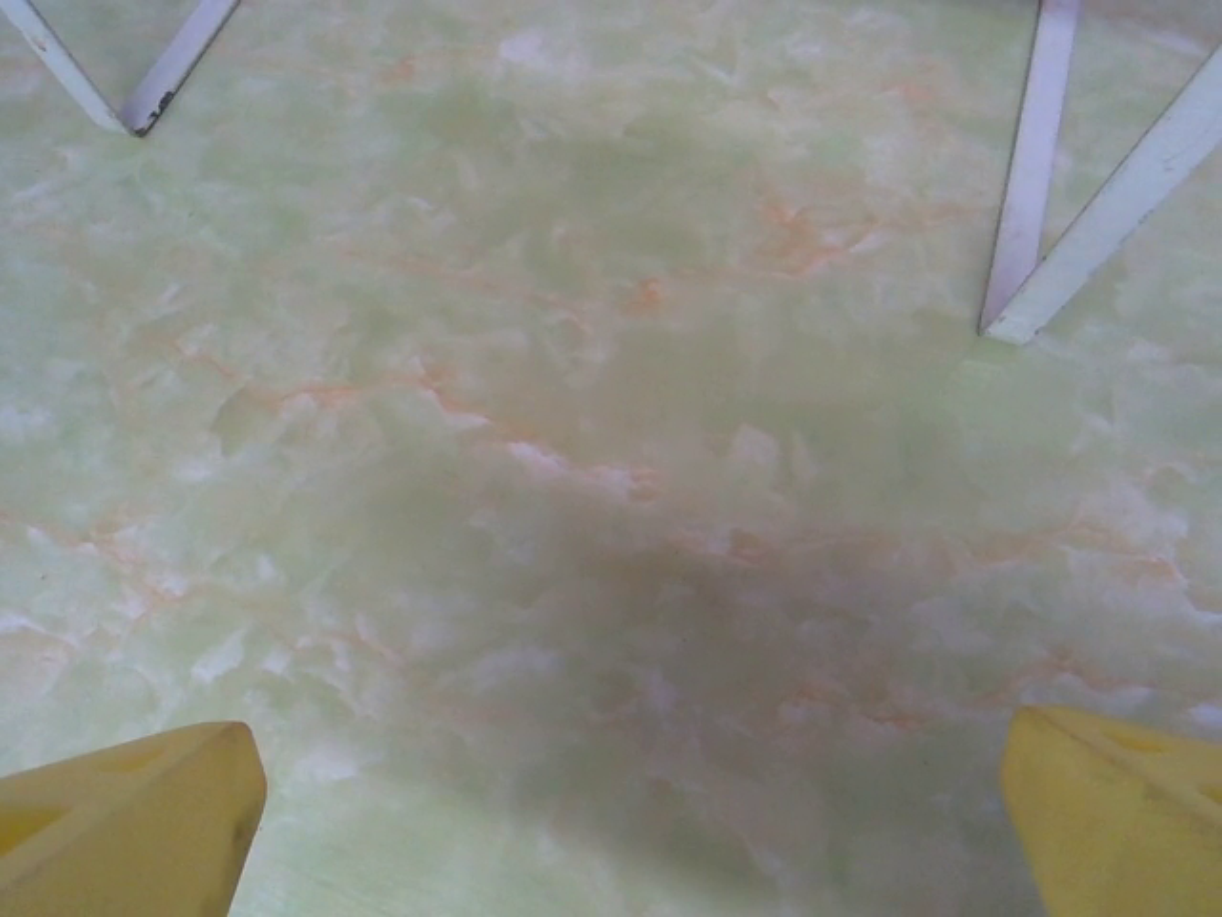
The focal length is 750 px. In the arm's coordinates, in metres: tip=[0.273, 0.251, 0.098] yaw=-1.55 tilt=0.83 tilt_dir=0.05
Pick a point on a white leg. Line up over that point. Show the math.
White leg: pixel (1186, 132)
Where the gripper would land: (644, 761)
Gap right in the image ~ 0.104 m
Gap up in the image ~ 0.102 m
Image right, in the arm's axes = (cos(yaw), sin(yaw)) = (cos(-1.55), sin(-1.55)) = (0.021, -1.000)
Image up, in the arm's axes = (-sin(yaw), cos(yaw)) = (1.000, 0.021)
Move = gap right * image right + gap up * image up = 0.104 * (0.021, -1.000) + 0.102 * (1.000, 0.021) = (0.104, -0.102) m
Target = tip + move = (0.273, 0.251) + (0.104, -0.102) = (0.377, 0.149) m
Distance to move = sqrt(0.104**2 + (-0.102)**2) = 0.146 m
Already lined up (within 0.02 m)? 0.146 >= 0.02, so no
